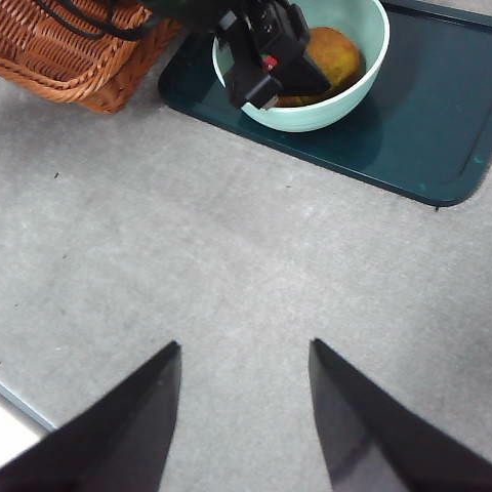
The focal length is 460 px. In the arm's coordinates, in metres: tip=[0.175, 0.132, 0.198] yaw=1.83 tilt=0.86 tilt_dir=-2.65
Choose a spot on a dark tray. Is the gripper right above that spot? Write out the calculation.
Dark tray: at (420, 138)
Going straight down, the gripper lands at: (318, 420)
Offset right in the picture: about 0.086 m
Offset up in the picture: about 0.187 m
Picture right, in the arm's axes = (cos(yaw), sin(yaw)) = (cos(1.83), sin(1.83)) = (-0.256, 0.967)
Picture up, in the arm's axes = (-sin(yaw), cos(yaw)) = (-0.967, -0.256)
Move = offset right * picture right + offset up * picture up = 0.086 * (-0.256, 0.967) + 0.187 * (-0.967, -0.256) = (-0.203, 0.035) m
Goal = tip + move = (0.175, 0.132) + (-0.203, 0.035) = (-0.028, 0.167) m
Length of the move = sqrt((-0.203)^2 + 0.035^2) = 0.206 m
Lined up (within 0.02 m)? 0.206 >= 0.02, so no
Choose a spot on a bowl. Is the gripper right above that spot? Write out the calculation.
Bowl: at (361, 19)
Going straight down, the gripper lands at: (318, 420)
Offset right in the picture: about 0.053 m
Offset up in the picture: about 0.261 m
Picture right, in the arm's axes = (cos(yaw), sin(yaw)) = (cos(1.83), sin(1.83)) = (-0.256, 0.967)
Picture up, in the arm's axes = (-sin(yaw), cos(yaw)) = (-0.967, -0.256)
Move = offset right * picture right + offset up * picture up = 0.053 * (-0.256, 0.967) + 0.261 * (-0.967, -0.256) = (-0.266, -0.016) m
Goal = tip + move = (0.175, 0.132) + (-0.266, -0.016) = (-0.091, 0.116) m
Length of the move = sqrt((-0.266)^2 + (-0.016)^2) = 0.266 m
Lined up (within 0.02 m)? 0.266 >= 0.02, so no
